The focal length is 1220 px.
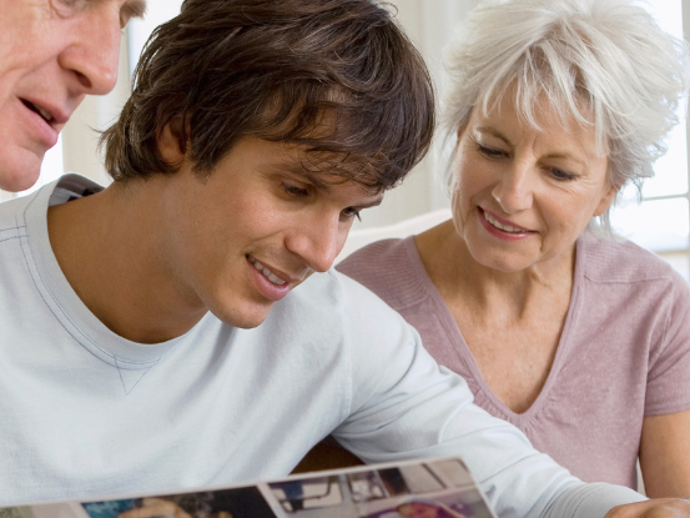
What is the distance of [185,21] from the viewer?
1191 mm

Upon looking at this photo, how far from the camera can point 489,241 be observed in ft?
5.42

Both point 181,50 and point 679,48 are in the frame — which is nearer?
point 181,50

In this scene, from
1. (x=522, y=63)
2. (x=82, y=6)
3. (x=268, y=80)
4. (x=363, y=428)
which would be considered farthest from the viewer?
(x=522, y=63)

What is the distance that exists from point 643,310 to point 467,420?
0.46 meters

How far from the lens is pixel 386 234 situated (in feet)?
6.95

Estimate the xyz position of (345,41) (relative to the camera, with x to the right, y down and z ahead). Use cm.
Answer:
(0, -20, 113)

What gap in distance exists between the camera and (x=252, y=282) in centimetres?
115

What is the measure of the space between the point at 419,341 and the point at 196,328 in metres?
0.30

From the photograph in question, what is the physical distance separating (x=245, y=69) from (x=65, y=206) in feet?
0.93

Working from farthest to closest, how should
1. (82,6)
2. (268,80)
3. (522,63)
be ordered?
1. (522,63)
2. (268,80)
3. (82,6)

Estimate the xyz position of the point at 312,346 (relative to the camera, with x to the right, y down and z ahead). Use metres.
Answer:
(-0.04, 0.09, 1.29)

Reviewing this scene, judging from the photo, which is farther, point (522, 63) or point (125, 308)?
point (522, 63)

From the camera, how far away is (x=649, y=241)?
3.49 metres

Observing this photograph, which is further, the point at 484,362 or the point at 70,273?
the point at 484,362

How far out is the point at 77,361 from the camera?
1177 mm

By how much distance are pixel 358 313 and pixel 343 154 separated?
27cm

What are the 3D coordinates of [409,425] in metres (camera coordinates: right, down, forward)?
(0.07, 0.18, 1.33)

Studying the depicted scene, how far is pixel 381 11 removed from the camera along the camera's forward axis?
3.86ft

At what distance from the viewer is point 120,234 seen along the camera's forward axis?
3.93 ft

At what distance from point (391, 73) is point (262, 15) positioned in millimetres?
130

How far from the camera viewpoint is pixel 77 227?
1231 millimetres

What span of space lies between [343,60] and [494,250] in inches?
23.4
